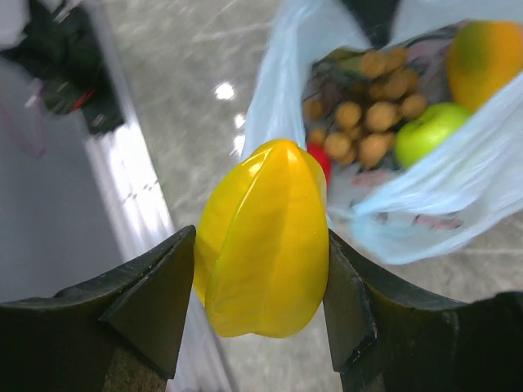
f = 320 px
Towing the green apple and the yellow star fruit at (265,237) away from the lens together, is the yellow star fruit at (265,237) the trailing one? -> yes
If you widened the canvas to add room next to the yellow star fruit at (265,237) on the side away from the green apple, which edge would you extend, right or left? -> left
If a depth map placed the yellow star fruit at (265,237) at the distance where the green apple really is, would the mapped distance for the yellow star fruit at (265,237) be too high or too low? -> too high
If the arm carries something sideways from the green apple to the yellow star fruit at (265,237), which direction does it move across the picture, left or right? -> left
